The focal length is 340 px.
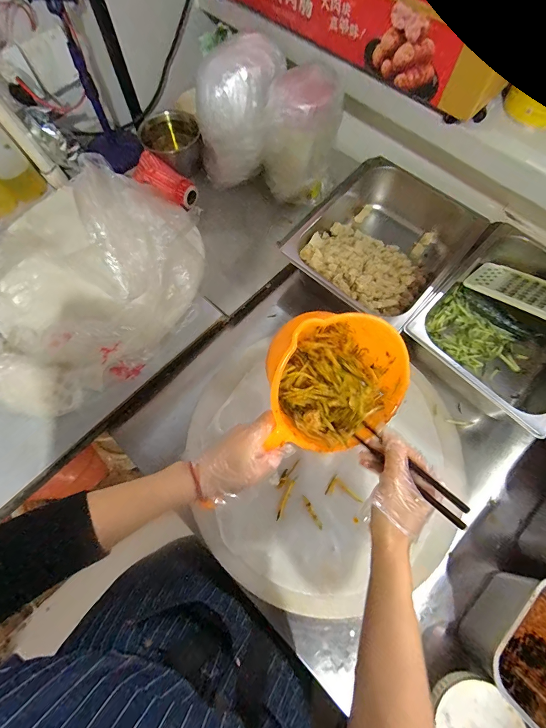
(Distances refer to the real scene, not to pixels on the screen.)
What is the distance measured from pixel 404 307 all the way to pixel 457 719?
1.987ft

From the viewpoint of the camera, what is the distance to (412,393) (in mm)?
606

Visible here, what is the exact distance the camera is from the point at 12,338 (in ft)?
1.973

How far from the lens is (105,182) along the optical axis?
0.447 metres

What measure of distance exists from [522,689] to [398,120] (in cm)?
91.1

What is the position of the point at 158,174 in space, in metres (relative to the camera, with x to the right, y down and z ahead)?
(-0.230, -0.382, 0.680)

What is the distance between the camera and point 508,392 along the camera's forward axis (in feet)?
2.067

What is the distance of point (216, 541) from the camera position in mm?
527

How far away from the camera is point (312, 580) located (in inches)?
20.40

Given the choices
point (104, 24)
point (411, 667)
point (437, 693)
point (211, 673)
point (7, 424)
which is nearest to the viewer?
point (411, 667)

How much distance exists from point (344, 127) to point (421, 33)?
13.83 inches

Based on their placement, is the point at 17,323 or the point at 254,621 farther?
the point at 17,323

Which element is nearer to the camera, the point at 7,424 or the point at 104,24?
the point at 7,424

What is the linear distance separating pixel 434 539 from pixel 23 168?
41.47 inches

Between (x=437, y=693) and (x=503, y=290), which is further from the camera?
(x=503, y=290)

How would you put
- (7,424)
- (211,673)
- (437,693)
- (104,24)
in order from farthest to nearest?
(104,24), (7,424), (437,693), (211,673)

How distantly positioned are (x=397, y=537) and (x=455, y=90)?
595mm

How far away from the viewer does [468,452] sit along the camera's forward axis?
2.287 ft

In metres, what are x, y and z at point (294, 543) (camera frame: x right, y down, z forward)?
(0.034, 0.282, 0.531)

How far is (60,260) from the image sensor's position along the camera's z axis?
645mm

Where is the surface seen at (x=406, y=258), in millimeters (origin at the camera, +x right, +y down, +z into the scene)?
(281, -223, 713)

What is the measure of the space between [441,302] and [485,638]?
1.783ft

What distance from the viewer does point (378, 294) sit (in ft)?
2.102
